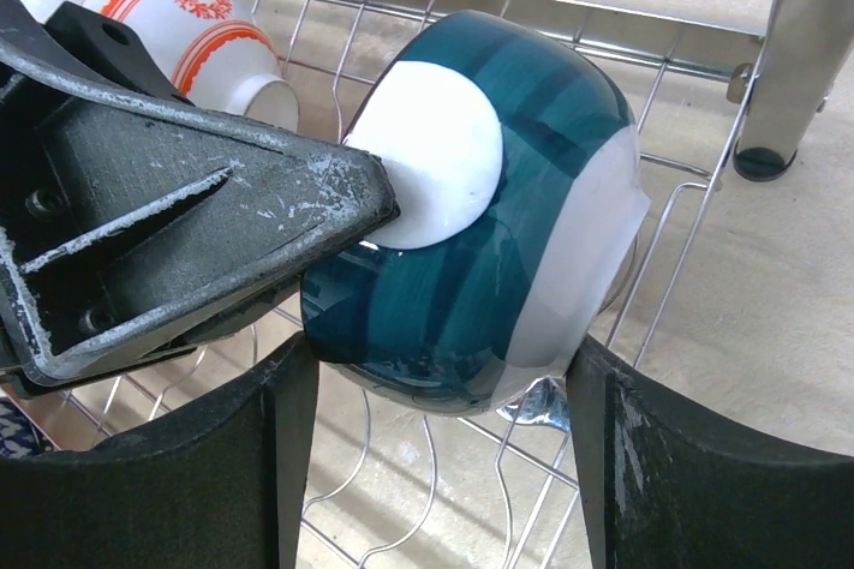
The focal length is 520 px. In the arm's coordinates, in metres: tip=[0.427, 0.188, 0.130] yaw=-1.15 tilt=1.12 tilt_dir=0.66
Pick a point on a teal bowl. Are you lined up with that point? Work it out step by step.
Teal bowl: pixel (472, 305)
Where the gripper would land, going straight down: (445, 342)
Offset right in the image ≈ 0.024 m
Offset up in the image ≈ 0.005 m
Image right, in the arm's axes = (cos(yaw), sin(yaw)) = (cos(-1.15), sin(-1.15)) = (0.408, -0.913)
Image up, in the arm's axes = (-sin(yaw), cos(yaw)) = (0.913, 0.408)
Move = offset right * image right + offset up * image up = 0.024 * (0.408, -0.913) + 0.005 * (0.913, 0.408) = (0.014, -0.020) m
Target = tip + move = (0.427, 0.188) + (0.014, -0.020) = (0.441, 0.168) m
Length of the move = sqrt(0.014^2 + (-0.020)^2) = 0.024 m
Lined up (within 0.02 m)? 0.024 >= 0.02, so no
